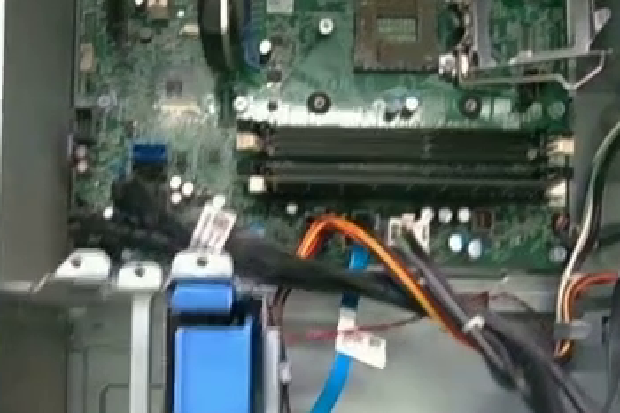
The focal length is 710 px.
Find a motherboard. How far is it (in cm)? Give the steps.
Position in the image: (355, 45)
Edge pixels: (76, 54), (574, 73)
Size in pixels = sqrt((574 - 76)^2 + (73 - 54)^2) = 498 px
Real size: about 24.1 cm
Depth = focal length * real size / size in pixels = 710 * 24.1 / 498 = 34.4 cm
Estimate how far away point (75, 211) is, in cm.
31.9
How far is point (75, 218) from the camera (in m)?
0.315
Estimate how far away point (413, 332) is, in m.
0.362
